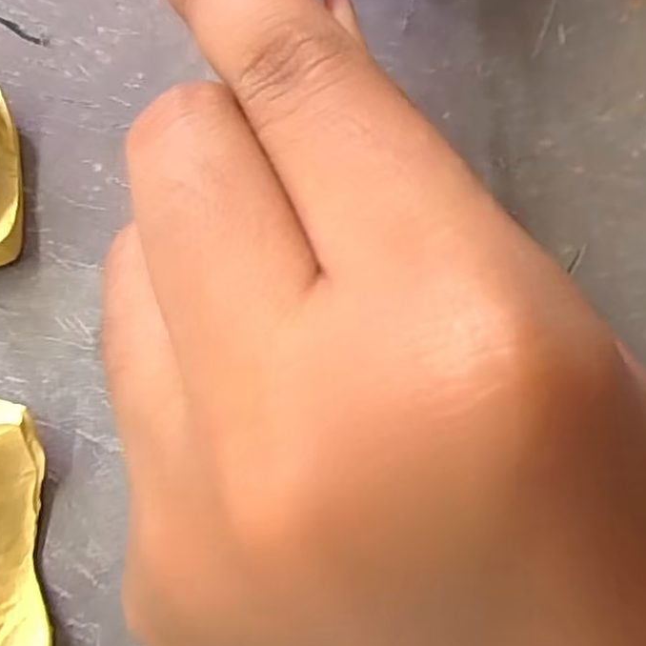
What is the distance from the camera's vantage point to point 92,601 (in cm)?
16.7

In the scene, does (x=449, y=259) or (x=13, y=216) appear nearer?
(x=449, y=259)

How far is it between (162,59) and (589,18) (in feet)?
0.431

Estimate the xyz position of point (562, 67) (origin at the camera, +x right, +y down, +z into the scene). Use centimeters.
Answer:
(7.2, -7.8, 20.6)

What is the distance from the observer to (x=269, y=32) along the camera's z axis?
0.083 metres

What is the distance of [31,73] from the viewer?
0.639 feet

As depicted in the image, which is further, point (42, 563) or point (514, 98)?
point (514, 98)

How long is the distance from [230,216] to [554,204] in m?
0.145

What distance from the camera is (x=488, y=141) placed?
0.651 feet

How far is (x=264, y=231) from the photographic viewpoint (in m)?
0.072

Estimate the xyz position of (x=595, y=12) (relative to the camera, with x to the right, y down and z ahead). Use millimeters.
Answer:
(84, -96, 210)

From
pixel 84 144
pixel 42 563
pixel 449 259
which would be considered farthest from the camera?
pixel 84 144

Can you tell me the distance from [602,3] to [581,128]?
45mm

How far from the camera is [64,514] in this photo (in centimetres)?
17.0

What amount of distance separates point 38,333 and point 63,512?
45 millimetres

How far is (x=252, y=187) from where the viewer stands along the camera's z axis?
75 millimetres

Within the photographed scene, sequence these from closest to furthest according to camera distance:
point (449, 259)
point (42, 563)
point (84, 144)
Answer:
1. point (449, 259)
2. point (42, 563)
3. point (84, 144)

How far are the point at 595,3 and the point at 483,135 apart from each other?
5.9 cm

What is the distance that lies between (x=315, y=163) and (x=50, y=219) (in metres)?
0.135

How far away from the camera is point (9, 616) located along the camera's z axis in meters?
0.155

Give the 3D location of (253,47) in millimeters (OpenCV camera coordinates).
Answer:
(-9, -35, 83)

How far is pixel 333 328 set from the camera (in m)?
0.066

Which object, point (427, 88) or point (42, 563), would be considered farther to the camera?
point (427, 88)
